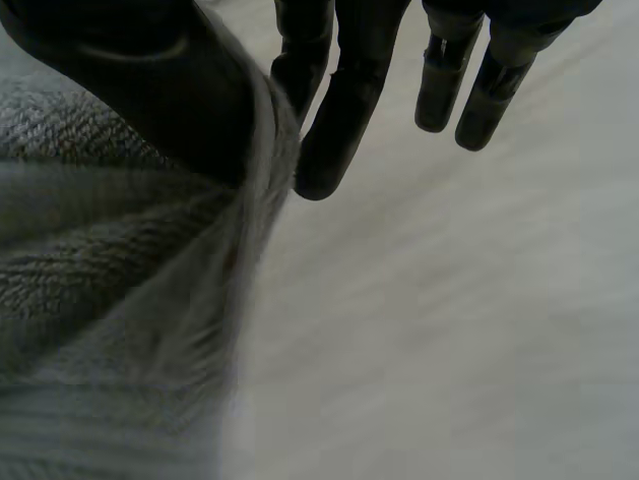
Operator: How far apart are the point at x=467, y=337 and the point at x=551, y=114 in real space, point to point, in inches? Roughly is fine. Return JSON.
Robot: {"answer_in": 14}
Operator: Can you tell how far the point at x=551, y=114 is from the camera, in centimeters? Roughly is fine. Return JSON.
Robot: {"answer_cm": 59}
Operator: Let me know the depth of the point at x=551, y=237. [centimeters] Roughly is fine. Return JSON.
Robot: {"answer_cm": 54}
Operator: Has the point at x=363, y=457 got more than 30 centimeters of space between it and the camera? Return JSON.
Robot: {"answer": true}
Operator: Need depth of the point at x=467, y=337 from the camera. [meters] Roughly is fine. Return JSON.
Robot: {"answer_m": 0.52}
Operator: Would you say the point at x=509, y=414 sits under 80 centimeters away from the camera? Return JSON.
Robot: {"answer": true}
